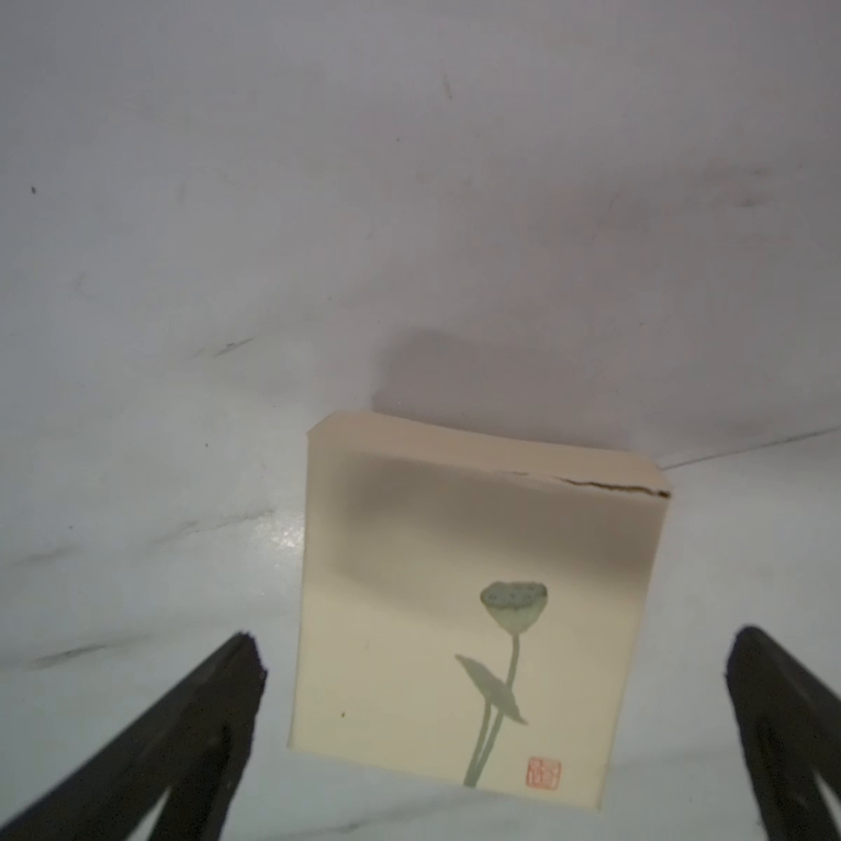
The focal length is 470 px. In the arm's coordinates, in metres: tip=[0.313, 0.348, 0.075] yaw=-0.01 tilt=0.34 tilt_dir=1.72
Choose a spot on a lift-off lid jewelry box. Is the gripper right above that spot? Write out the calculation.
Lift-off lid jewelry box: at (471, 618)
Going straight down, the gripper lands at: (498, 612)
Error right in the image ≈ -0.006 m
Error up in the image ≈ -0.001 m
Image right, in the arm's axes = (cos(yaw), sin(yaw)) = (cos(-0.01), sin(-0.01)) = (1.000, -0.010)
Image up, in the arm's axes = (-sin(yaw), cos(yaw)) = (0.010, 1.000)
Move = error right × image right + error up × image up = -0.006 × (1.000, -0.010) + (-0.001) × (0.010, 1.000) = (-0.006, -0.001) m
New position = tip + move = (0.313, 0.348) + (-0.006, -0.001) = (0.307, 0.347) m
Length of the move = √((-0.006)² + (-0.001)²) = 0.006 m
Lined up (within 0.02 m)? 0.006 < 0.02, so yes
